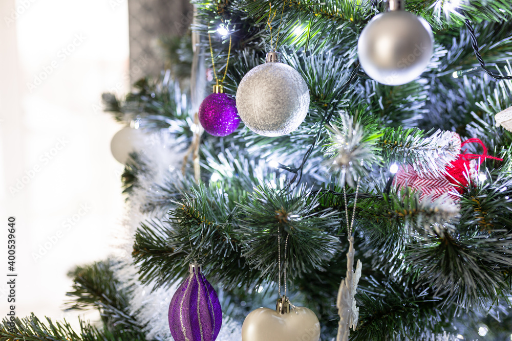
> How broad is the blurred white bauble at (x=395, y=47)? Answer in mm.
56 mm.
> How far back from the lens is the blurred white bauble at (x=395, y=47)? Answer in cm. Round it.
29 cm.
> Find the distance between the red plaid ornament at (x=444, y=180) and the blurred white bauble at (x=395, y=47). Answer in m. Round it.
0.15 m.
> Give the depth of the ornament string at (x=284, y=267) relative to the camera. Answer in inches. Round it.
14 in.
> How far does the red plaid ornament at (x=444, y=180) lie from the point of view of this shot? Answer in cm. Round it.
39 cm.
